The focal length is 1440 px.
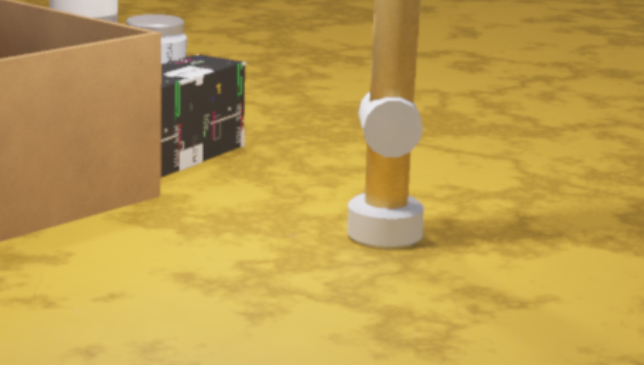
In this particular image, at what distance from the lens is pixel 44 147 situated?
1.34m

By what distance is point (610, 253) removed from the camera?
1352mm

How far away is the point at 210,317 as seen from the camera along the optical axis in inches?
46.03

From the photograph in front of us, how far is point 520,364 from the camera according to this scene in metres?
1.11

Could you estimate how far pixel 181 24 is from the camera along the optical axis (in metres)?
1.64

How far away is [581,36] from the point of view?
7.723 feet

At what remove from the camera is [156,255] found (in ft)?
4.28

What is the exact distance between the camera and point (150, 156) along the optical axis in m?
1.45

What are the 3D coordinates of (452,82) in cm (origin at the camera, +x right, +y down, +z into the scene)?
(18.0, -13.8, 200.3)

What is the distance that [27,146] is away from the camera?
1320mm

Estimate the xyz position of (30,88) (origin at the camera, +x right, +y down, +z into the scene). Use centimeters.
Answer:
(-26.6, -8.6, 130.8)
